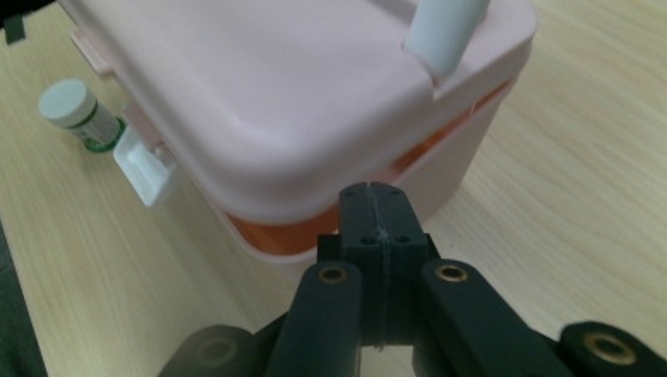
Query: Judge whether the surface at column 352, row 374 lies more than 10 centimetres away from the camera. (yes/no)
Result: no
